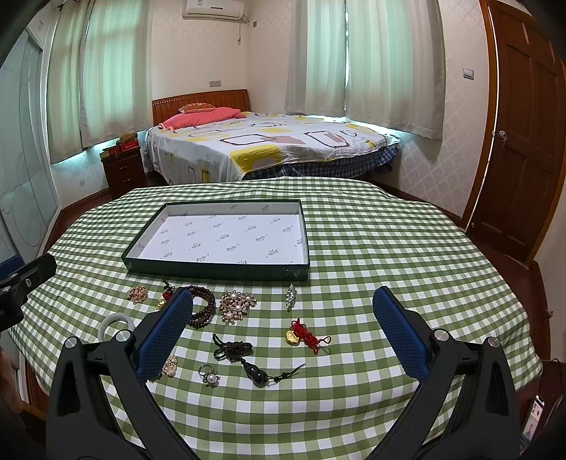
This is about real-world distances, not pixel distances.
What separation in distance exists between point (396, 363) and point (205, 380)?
0.728 ft

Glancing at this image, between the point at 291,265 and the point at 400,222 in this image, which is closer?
the point at 291,265

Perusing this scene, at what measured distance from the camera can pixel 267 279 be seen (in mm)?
323

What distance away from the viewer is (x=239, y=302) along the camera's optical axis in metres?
0.279

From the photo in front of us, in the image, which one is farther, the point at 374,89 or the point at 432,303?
the point at 374,89

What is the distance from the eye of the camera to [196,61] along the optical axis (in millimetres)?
2012

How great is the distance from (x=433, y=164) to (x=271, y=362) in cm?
176.9

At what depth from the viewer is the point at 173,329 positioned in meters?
0.083

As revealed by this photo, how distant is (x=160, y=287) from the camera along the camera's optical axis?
0.303 metres

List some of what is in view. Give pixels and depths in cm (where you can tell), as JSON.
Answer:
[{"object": "empty dark green box", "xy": [216, 271], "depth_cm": 31.6}, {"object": "red-knot gold charm", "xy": [305, 335], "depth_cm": 23.8}, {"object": "pearl ring", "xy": [209, 377]}, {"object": "wooden door", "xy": [524, 142]}, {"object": "pearl brooch", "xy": [236, 305], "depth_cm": 27.5}, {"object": "dark cord pendant", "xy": [244, 359]}]

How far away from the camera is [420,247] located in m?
0.390

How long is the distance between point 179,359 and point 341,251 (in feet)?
1.036

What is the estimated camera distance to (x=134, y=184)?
188.1 cm

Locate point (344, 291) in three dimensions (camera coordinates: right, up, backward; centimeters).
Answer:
(9.1, -9.4, -30.5)

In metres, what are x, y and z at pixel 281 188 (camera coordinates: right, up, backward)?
(-0.005, 0.123, -0.660)

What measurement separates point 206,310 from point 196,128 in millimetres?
1830

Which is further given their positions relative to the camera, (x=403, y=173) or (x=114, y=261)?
(x=403, y=173)

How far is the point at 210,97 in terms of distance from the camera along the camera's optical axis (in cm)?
233.4
